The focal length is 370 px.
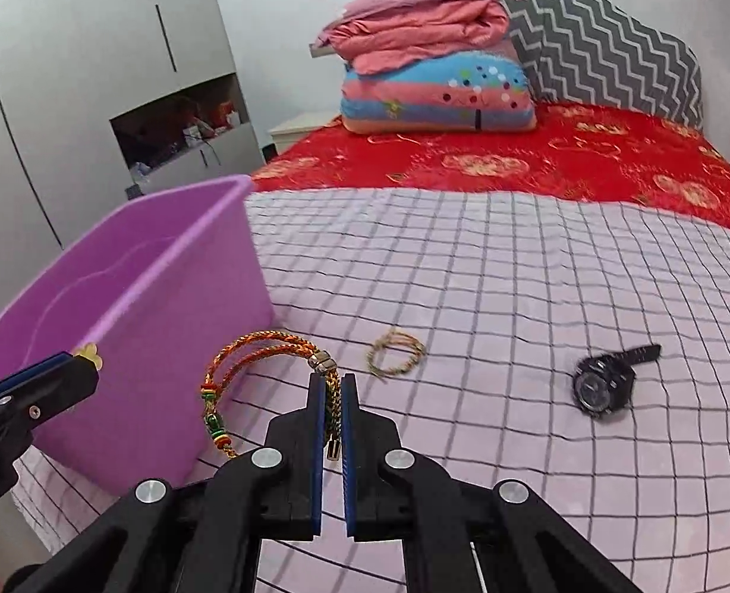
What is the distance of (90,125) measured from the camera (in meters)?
1.210

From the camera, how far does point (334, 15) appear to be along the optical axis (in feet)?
5.256

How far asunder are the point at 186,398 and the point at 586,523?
1.202ft

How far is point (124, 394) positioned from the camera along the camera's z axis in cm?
21.9

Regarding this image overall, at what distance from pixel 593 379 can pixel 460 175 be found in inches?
23.82

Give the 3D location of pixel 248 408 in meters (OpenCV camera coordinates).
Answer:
(-0.121, 0.118, 0.358)

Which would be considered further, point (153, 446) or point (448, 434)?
point (448, 434)

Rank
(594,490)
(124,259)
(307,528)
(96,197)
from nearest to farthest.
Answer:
(307,528)
(594,490)
(124,259)
(96,197)

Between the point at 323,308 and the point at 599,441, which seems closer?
the point at 599,441

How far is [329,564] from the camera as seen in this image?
0.751 feet

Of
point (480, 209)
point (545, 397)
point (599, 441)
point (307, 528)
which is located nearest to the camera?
point (307, 528)

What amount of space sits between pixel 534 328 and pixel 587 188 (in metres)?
0.487

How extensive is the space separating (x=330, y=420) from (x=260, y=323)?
33.6cm

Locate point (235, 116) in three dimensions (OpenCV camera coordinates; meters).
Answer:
(-0.854, -1.233, 2.155)

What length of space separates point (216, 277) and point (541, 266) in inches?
16.85

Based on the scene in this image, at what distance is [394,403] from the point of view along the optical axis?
34.9 cm

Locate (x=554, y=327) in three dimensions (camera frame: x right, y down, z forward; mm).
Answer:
(225, 35, 391)

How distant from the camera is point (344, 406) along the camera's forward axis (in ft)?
0.337

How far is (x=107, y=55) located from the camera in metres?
1.164

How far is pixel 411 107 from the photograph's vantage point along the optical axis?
1.018m

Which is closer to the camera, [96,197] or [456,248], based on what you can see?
[456,248]

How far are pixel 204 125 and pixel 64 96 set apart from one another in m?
1.029

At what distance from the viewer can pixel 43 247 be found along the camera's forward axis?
3.674 feet
